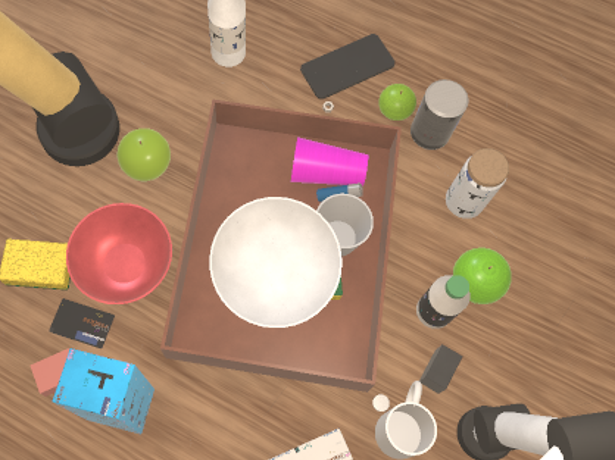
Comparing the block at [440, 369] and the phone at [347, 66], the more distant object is the phone.
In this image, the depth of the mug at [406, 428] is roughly one hundred twelve centimetres.
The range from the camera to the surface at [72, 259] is one hundred twelve centimetres.
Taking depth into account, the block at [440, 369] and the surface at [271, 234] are thirty-one centimetres apart.
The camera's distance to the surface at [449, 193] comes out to one hundred twenty-two centimetres.
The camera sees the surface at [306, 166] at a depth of one hundred eighteen centimetres.
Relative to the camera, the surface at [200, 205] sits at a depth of one hundred twenty-one centimetres.
